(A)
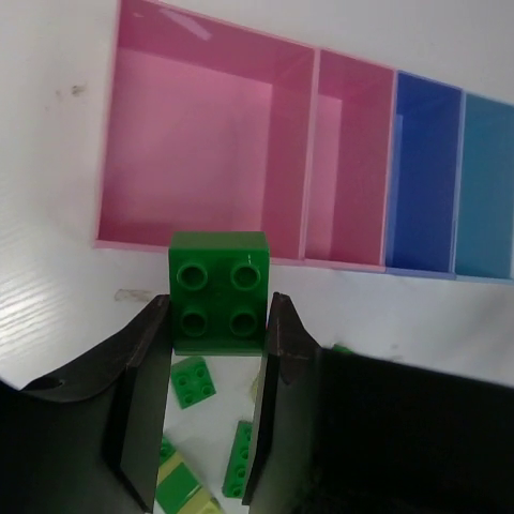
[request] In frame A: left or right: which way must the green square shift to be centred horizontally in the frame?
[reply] Right.
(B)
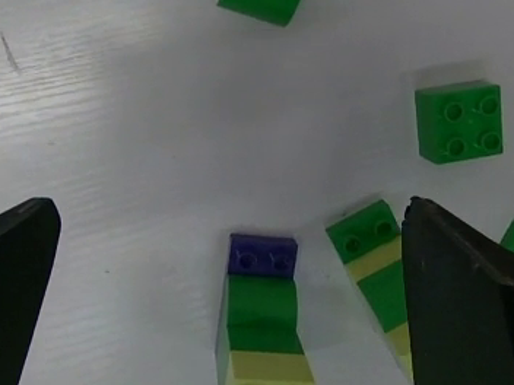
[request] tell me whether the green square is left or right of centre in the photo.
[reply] Right.
